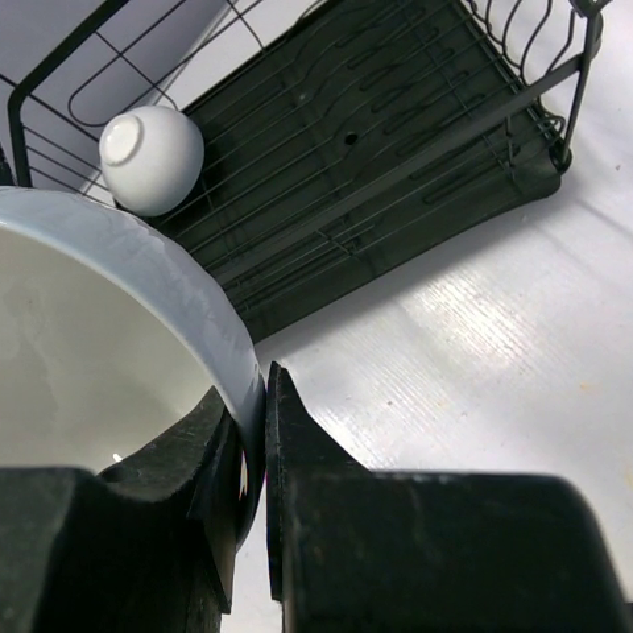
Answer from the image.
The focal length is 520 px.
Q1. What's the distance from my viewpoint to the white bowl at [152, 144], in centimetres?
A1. I'd say 51.4 centimetres.

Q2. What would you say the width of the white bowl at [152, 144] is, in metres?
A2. 0.110 metres, roughly.

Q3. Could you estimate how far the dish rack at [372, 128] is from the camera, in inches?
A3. Depth: 19.9 inches.

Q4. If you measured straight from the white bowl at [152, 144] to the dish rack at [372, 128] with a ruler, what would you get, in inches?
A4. Roughly 8.6 inches in a straight line.

